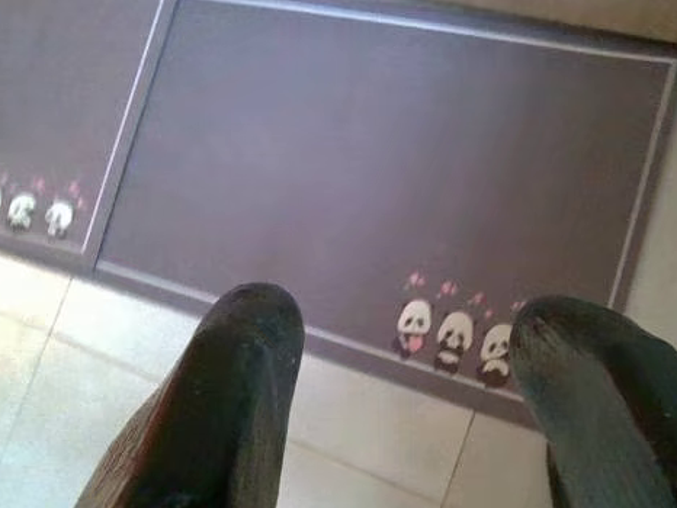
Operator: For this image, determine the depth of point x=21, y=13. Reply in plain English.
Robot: Somewhere near 92.0 cm.
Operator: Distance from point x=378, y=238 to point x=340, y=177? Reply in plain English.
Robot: 8.9 cm
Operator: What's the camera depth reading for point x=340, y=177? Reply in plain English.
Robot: 70.8 cm or so.
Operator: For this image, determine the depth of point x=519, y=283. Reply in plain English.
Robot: 62.8 cm or so.
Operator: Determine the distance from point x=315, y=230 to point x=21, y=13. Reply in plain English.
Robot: Straight line: 59.2 cm.
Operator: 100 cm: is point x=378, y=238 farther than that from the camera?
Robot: no
